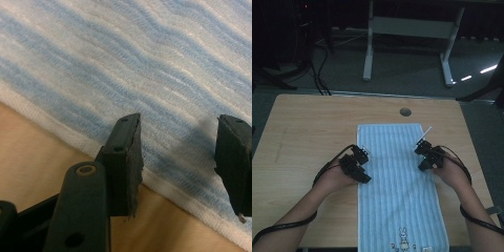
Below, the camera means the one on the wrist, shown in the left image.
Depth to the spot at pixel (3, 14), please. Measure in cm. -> 12.8 cm
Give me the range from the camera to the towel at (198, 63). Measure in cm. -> 12.3 cm
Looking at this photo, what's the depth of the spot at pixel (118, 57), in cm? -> 12.4 cm
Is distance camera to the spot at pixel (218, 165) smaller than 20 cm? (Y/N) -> Y
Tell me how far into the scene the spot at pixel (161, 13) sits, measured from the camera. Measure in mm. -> 123 mm
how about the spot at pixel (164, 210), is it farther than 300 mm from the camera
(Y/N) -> N
